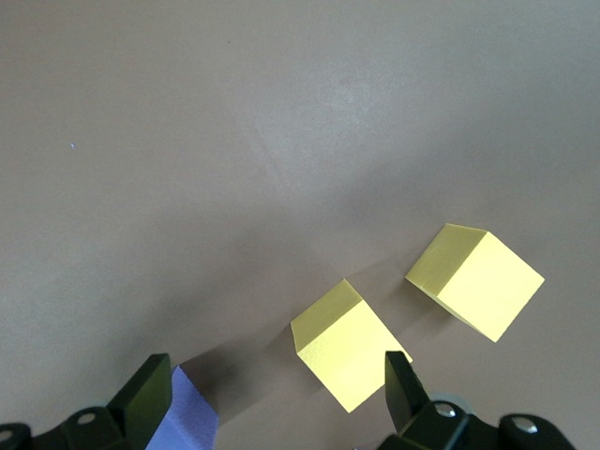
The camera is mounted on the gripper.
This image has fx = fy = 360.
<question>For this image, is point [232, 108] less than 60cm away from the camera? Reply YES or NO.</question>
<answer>YES</answer>
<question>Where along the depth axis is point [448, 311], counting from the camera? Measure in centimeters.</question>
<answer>31.8</answer>
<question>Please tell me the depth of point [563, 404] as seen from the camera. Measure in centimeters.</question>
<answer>34.8</answer>
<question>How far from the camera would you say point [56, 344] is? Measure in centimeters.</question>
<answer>29.3</answer>
